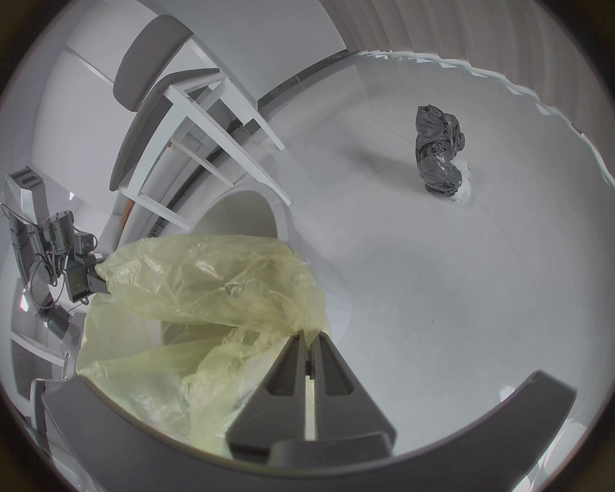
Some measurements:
How far is pixel (x=323, y=176) from where the picture was taken?
a: 33 centimetres b: 48 centimetres
b
How far is pixel (x=403, y=276) from where the picture was taken?
a: 17 centimetres b: 71 centimetres c: 44 centimetres d: 27 centimetres
d
How far is pixel (x=282, y=122) from where the picture was taken?
a: 162 centimetres b: 87 centimetres
b
How far is pixel (x=320, y=218) from where the picture was taken?
a: 42 centimetres b: 73 centimetres c: 127 centimetres
a
How far is pixel (x=210, y=219) from where the picture was taken?
a: 22 centimetres b: 35 centimetres
a
How far is pixel (x=377, y=338) from where the picture was taken?
a: 12 centimetres b: 5 centimetres c: 26 centimetres
c
